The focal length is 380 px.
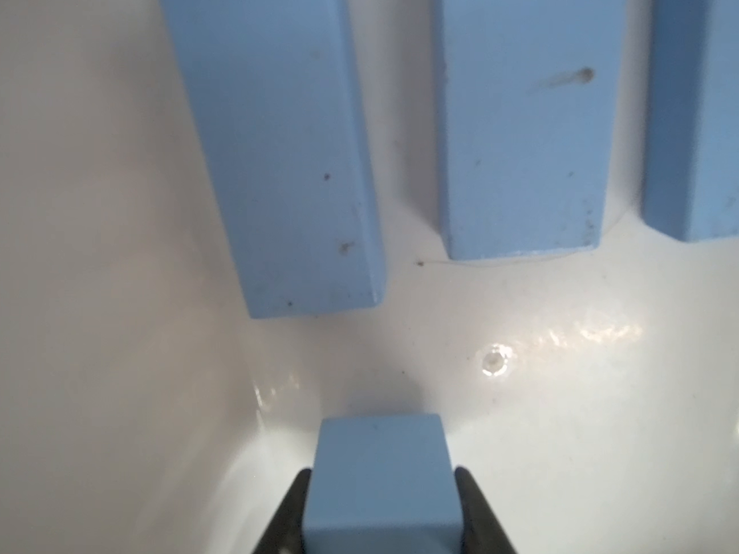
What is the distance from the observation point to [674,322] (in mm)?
88

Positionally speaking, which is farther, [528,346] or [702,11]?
[528,346]

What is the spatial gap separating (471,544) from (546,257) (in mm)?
56

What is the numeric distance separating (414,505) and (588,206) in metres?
0.064

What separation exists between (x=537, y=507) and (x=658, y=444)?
37mm

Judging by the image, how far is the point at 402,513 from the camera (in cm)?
7.7

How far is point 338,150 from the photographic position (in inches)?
2.65

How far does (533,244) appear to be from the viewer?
71 millimetres

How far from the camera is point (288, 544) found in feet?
0.238

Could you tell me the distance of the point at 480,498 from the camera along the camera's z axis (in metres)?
0.081

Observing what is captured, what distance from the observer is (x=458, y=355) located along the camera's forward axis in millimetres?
97

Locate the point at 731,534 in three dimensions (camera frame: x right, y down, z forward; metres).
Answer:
(0.105, 0.069, 0.107)

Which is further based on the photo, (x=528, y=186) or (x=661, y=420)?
(x=661, y=420)

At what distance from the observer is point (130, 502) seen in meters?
0.075

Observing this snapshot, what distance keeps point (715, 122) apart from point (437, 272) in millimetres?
56

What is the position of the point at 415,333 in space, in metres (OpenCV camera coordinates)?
(0.012, 0.013, 0.096)

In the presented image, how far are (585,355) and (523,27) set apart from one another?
0.235 feet

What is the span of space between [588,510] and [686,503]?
0.027m

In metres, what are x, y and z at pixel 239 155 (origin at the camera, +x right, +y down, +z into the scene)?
(-0.023, -0.020, 0.069)

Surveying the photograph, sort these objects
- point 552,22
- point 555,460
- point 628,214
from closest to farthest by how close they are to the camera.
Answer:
point 552,22
point 628,214
point 555,460

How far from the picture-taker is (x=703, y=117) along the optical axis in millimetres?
61

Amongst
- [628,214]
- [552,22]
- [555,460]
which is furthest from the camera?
[555,460]

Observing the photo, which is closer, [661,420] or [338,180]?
[338,180]
